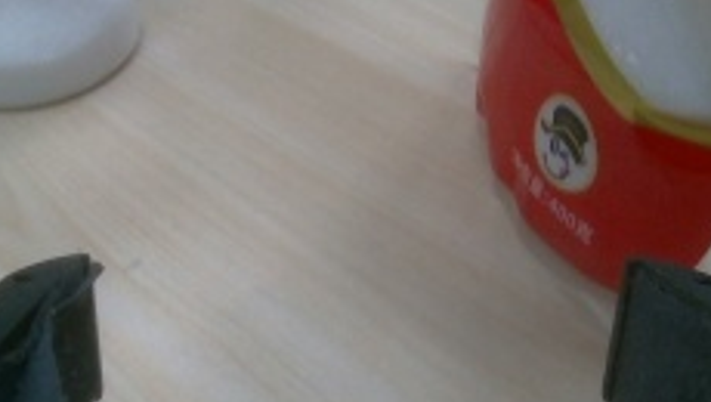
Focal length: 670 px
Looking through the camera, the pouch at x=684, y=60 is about 12.6 centimeters away.
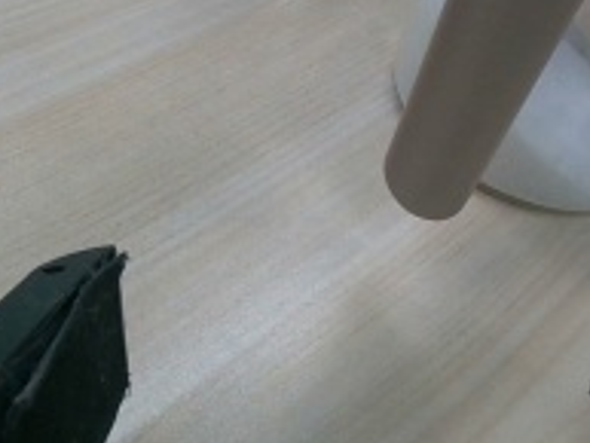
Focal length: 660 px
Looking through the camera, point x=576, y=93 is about 13.1 centimeters away.
